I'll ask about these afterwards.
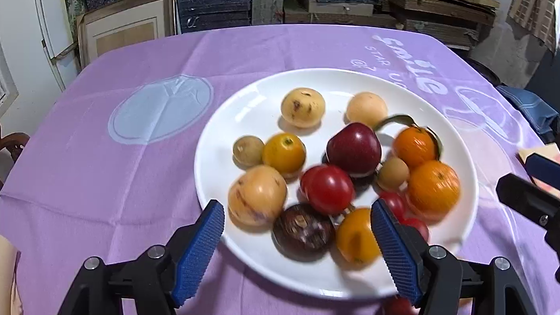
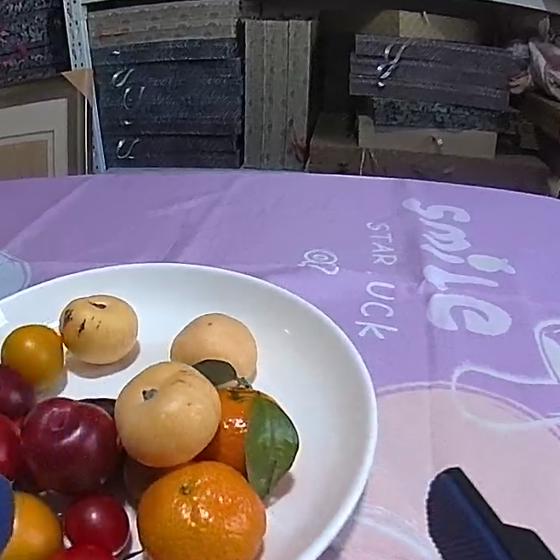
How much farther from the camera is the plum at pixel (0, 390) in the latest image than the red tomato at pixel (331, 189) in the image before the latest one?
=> 3.2 inches
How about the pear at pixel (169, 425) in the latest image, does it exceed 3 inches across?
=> no
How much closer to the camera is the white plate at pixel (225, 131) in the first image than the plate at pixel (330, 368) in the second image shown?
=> 1.5 inches
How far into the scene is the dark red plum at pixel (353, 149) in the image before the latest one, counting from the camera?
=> 6.7 inches
